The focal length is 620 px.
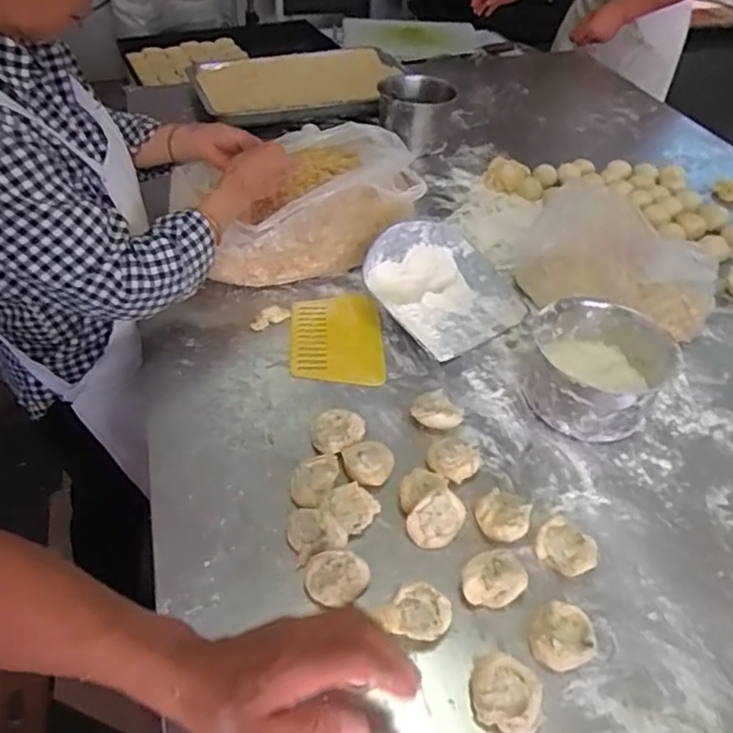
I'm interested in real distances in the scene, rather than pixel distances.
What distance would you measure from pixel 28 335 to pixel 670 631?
794mm

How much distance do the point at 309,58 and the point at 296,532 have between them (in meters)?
1.261

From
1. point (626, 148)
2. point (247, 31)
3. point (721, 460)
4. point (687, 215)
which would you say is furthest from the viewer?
point (247, 31)

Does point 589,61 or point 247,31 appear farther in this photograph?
point 247,31

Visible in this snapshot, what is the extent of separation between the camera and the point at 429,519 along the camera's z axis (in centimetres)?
60.4

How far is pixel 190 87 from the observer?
1.429 m

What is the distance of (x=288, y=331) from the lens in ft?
2.683

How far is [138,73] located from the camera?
5.806 feet

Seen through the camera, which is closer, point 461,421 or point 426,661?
point 426,661

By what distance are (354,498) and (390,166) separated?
0.546 m

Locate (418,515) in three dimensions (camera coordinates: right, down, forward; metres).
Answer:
(0.048, 0.141, 0.604)

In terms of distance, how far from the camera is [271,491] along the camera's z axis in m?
0.643

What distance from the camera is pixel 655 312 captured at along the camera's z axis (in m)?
0.834

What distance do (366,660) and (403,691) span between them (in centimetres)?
3.4

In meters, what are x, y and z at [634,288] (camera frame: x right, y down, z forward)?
(0.348, -0.103, 0.827)

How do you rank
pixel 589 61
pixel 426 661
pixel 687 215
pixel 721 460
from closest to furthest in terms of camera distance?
pixel 426 661
pixel 721 460
pixel 687 215
pixel 589 61

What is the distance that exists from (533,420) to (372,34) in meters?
1.693

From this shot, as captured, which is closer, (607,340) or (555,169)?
(607,340)

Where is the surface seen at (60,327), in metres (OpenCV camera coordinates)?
(-0.398, -0.052, 0.791)

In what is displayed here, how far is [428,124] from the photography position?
1174 mm

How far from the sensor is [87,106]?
826 millimetres

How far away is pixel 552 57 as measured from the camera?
1.704 meters

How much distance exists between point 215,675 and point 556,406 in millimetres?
448
